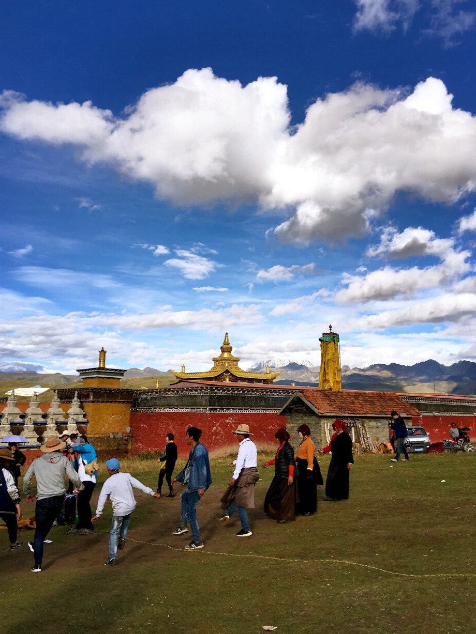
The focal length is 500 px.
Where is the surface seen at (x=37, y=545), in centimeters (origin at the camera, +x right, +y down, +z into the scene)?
(-291, 334, 732)

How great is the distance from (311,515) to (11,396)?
16.7 meters

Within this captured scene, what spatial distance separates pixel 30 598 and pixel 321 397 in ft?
58.3

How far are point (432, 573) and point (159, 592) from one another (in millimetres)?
3458

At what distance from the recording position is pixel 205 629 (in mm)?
5270

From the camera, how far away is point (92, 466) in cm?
988

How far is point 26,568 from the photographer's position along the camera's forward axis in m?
7.81

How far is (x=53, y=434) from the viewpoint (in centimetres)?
2222

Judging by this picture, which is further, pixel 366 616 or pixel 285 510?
pixel 285 510

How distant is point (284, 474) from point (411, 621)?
4.61 meters

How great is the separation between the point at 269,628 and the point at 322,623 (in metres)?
0.55

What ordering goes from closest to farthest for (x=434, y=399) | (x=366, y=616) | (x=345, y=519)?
1. (x=366, y=616)
2. (x=345, y=519)
3. (x=434, y=399)

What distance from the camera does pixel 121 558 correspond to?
26.3ft

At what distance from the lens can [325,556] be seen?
754cm

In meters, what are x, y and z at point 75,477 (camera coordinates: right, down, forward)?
(-2.66, 2.65, 8.25)

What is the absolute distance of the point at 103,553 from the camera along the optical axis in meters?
8.42

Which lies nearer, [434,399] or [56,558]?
[56,558]

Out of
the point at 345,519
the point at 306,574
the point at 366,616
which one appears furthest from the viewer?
the point at 345,519

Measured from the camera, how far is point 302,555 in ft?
25.2

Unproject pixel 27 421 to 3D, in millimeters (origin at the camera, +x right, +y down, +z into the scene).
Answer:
(-9350, 4666, 22296)

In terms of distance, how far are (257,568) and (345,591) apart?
4.92ft

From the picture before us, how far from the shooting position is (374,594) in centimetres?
589
